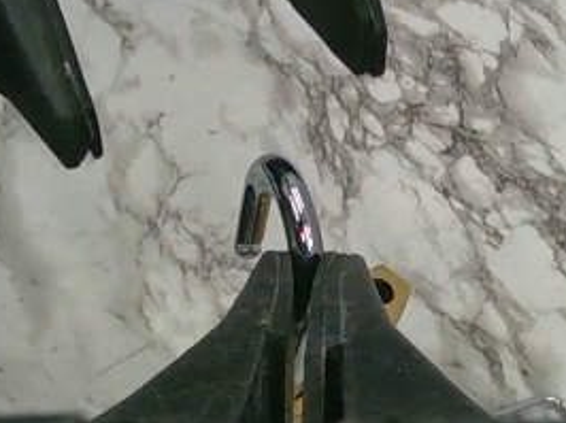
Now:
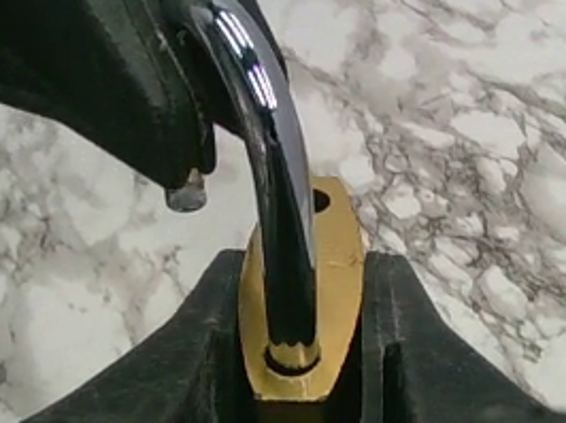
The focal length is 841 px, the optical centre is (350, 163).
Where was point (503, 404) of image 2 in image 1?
on the gripper
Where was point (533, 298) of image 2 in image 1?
[500, 189]
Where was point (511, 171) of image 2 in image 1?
[491, 64]
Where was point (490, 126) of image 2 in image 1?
[475, 18]
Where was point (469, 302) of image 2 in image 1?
[439, 188]
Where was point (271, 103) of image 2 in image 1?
moved
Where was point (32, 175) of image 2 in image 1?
hidden
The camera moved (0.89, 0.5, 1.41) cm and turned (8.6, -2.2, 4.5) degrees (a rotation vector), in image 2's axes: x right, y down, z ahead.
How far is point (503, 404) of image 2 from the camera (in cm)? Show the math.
Match in image 1: it moves with the camera, so can't triangulate
Estimated depth ≈ 7.8 cm
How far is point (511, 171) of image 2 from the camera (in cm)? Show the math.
Match in image 1: (491, 64)
Lens distortion: small
With the camera's turn undone = (491, 64) rotated by (-8.6, 2.2, -4.5) degrees = (520, 178)
Disparity in x = 520 - 511 = 9 px, too small to triangulate
Estimated depth ≈ 56.7 cm
